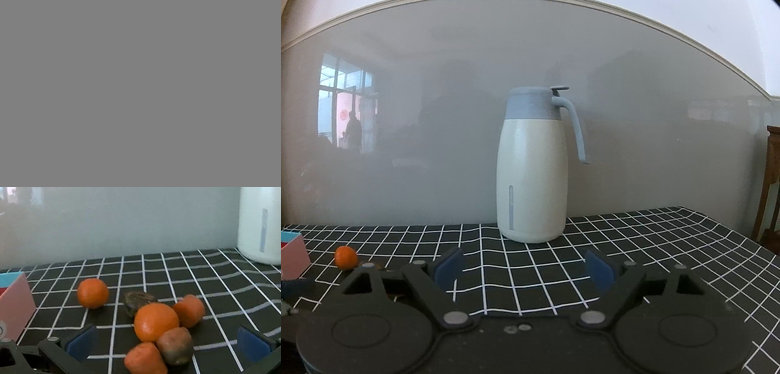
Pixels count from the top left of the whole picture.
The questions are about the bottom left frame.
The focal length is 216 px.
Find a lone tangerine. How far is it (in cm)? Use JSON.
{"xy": [92, 293], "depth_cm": 24.8}
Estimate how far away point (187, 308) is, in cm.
21.9
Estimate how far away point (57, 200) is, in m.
0.391
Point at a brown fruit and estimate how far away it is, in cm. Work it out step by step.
Position in the image: (175, 349)
Endpoints: (161, 355), (192, 339)
Size in pixels = sqrt((192 - 161)^2 + (355 - 339)^2) = 35 px
Actual size: about 2.9 cm
Distance = focal length * actual size / size in pixels = 216 * 2.9 / 35 = 17.9 cm
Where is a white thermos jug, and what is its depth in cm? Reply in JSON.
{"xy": [272, 197], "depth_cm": 31.5}
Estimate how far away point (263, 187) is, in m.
0.318
